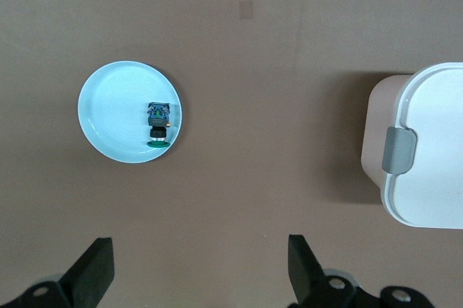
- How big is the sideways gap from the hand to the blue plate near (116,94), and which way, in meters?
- left 0.179 meters
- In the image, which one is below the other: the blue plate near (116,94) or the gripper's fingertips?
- the gripper's fingertips
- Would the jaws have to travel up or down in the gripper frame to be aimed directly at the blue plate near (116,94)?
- up
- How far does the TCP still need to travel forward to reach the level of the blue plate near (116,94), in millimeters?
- 374 millimeters
